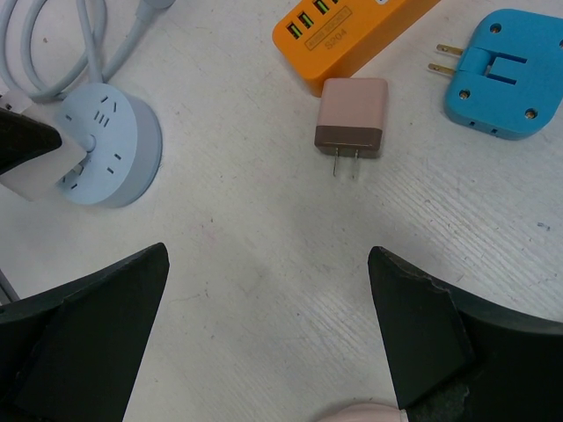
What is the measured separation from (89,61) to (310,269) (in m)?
0.277

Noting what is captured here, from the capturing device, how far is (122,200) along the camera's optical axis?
11.24 inches

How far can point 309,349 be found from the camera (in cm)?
23.8

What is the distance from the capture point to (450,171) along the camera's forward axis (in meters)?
0.213

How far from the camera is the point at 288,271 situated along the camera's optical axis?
24.6 cm

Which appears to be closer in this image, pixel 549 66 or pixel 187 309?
pixel 549 66

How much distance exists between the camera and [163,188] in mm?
286

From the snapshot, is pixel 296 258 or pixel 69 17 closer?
pixel 296 258

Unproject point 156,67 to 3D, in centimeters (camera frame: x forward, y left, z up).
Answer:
(29.5, 10.8, 12.8)

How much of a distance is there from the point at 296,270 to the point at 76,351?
0.171 m

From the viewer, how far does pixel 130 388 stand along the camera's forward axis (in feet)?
0.380

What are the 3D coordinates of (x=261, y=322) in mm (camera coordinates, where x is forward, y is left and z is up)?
(251, 15, -77)

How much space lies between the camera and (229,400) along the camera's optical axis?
0.842ft

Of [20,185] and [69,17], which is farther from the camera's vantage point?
[69,17]

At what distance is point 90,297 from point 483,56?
0.750 ft

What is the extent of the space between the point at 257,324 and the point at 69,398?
0.576 ft

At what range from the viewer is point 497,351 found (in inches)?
2.43

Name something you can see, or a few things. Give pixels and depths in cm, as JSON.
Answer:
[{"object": "blue adapter", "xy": [506, 74], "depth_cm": 19.2}, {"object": "pink-brown charger", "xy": [352, 115], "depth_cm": 20.9}, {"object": "socket", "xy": [110, 145], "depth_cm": 27.0}, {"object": "held plug", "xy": [35, 171], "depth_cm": 24.1}]
